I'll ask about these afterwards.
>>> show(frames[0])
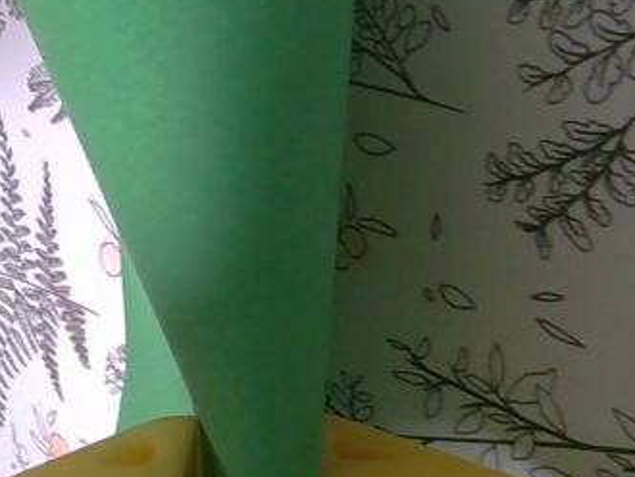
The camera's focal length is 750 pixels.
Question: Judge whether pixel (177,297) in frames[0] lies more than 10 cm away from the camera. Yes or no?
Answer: No

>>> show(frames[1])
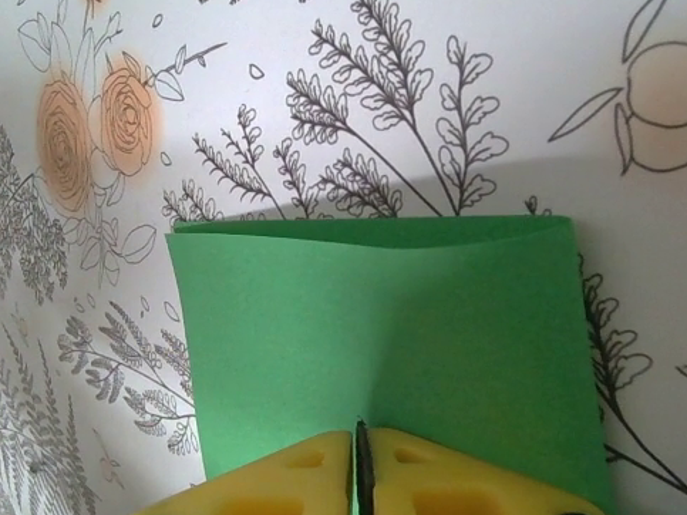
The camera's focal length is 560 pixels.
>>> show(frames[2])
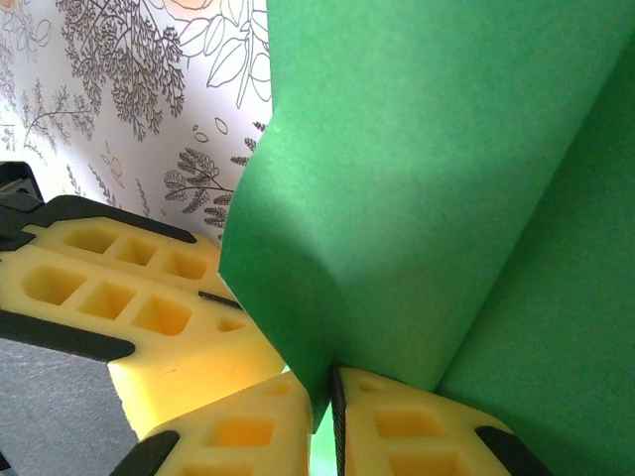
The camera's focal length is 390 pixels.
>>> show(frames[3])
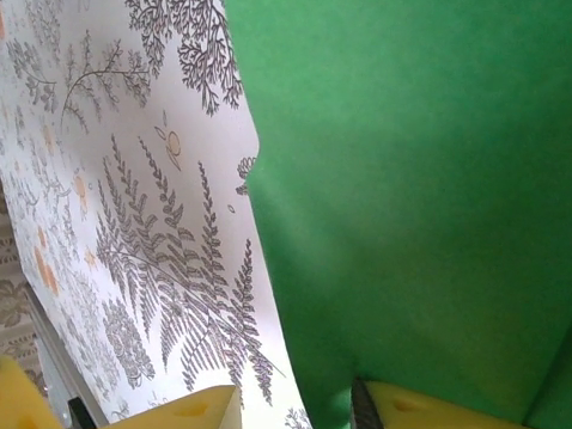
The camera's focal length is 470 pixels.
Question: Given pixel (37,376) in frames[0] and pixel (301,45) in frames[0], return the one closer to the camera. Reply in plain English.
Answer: Looks like pixel (301,45) in frames[0].

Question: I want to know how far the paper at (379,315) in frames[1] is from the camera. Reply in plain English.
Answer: I'd estimate 8.5 cm.

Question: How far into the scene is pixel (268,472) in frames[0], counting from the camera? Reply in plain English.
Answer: 7.6 cm or so.

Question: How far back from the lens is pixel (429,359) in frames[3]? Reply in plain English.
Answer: Pixel (429,359) in frames[3] sits about 7.8 cm away.

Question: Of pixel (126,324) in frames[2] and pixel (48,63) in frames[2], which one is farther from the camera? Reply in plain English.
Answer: Pixel (48,63) in frames[2] is the farther one.

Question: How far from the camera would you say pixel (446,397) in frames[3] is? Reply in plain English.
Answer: That's 7.8 cm.

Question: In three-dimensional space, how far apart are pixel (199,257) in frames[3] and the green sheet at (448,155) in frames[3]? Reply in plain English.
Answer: Around 9.8 cm, point to point.

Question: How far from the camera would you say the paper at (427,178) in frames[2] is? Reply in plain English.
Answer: Roughly 6.3 cm.

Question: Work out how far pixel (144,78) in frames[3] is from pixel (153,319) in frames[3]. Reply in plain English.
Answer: Estimated: 10.2 cm.

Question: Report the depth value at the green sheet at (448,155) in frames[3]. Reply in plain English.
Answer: 6.7 cm, roughly.

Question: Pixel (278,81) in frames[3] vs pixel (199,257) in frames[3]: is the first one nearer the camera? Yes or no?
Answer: Yes

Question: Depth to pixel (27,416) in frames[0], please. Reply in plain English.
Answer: About 20.5 cm.

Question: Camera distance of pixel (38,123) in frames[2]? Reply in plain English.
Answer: I'd estimate 19.6 cm.

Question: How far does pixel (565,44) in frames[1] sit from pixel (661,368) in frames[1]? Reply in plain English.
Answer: roughly 3.9 cm

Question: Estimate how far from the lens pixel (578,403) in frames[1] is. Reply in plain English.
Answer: I'd estimate 6.8 cm.

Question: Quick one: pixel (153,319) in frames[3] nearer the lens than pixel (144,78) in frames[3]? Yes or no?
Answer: No

